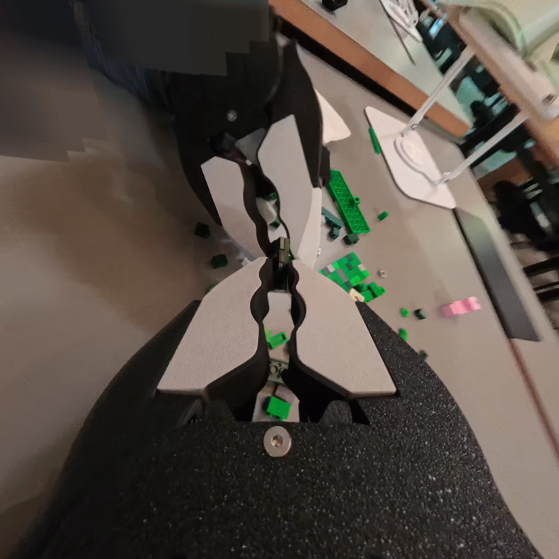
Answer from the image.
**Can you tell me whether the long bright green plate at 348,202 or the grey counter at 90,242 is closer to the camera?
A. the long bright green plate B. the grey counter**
B.

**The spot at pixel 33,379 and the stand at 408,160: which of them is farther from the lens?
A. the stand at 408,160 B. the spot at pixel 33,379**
A.

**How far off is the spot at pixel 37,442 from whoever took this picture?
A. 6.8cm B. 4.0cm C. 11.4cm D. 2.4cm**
C.

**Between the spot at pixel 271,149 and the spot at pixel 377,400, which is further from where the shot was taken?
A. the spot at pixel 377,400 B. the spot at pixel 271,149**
B.

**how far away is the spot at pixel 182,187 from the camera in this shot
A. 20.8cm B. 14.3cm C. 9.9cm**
A.

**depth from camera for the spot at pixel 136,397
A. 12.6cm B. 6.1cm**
B.

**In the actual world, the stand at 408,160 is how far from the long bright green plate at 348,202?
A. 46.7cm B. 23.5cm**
B.

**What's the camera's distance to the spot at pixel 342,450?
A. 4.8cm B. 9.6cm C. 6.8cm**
A.

